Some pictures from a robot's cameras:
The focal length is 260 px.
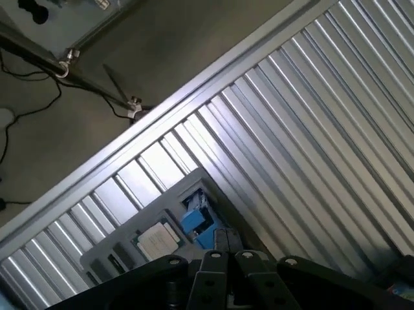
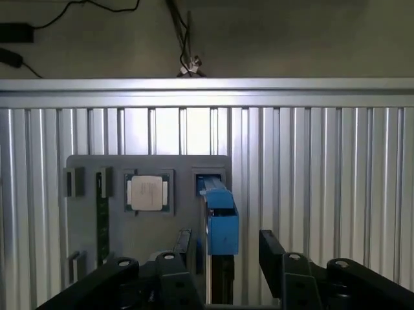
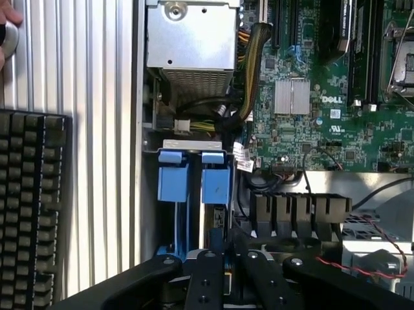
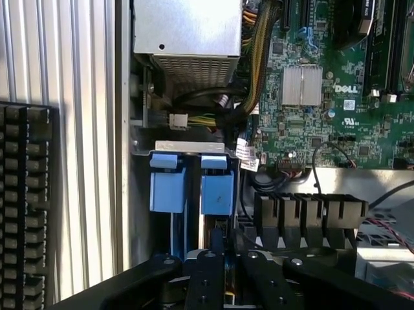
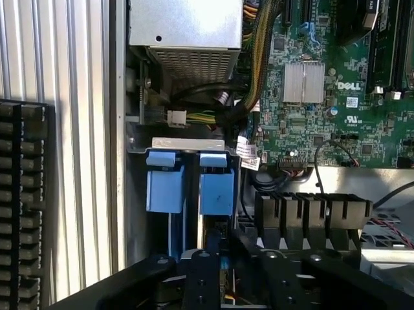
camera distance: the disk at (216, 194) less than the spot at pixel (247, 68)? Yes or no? yes
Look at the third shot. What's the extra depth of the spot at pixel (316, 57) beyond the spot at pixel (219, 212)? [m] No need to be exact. 0.12 m
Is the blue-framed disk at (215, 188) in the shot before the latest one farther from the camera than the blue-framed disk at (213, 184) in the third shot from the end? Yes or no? no
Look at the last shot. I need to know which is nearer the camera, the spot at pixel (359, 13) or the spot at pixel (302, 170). the spot at pixel (359, 13)
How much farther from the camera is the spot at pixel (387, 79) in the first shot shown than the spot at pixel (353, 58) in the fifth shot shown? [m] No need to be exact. 0.06 m
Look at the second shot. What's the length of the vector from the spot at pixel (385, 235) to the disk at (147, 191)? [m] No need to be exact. 0.31 m
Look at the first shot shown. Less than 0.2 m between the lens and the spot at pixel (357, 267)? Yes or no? no
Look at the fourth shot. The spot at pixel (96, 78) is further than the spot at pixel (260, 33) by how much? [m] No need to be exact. 0.11 m
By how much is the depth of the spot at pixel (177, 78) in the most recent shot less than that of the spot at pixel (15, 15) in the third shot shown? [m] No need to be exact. 0.12 m
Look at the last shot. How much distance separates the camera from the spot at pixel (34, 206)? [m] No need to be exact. 0.30 m
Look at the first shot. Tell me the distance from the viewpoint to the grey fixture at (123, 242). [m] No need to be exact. 0.33 m
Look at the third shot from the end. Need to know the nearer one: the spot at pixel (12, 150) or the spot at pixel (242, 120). the spot at pixel (242, 120)
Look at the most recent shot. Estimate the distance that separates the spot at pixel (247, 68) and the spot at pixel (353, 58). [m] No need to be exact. 0.12 m
